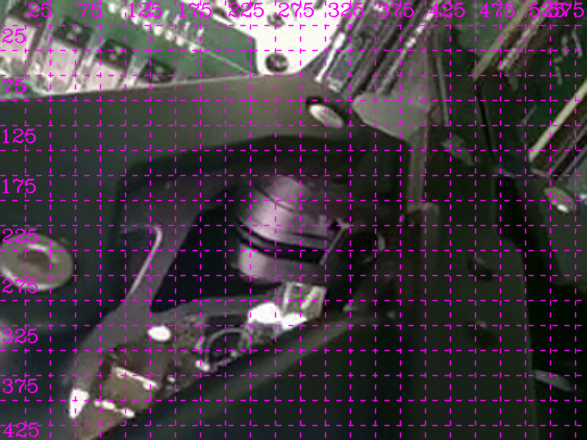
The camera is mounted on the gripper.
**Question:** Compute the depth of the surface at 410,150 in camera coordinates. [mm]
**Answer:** Approximately 129 mm.

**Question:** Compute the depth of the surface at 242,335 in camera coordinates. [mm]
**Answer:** About 250 mm from the camera.

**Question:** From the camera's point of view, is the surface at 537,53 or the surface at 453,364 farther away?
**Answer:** It would be the surface at 537,53.

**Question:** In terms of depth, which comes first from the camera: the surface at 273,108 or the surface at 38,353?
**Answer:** The surface at 38,353 sits closer.

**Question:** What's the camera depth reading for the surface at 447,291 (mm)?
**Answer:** It's 90 mm away.

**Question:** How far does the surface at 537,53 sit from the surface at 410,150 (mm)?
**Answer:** ~68 mm

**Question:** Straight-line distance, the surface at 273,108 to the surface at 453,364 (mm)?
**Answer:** ~47 mm

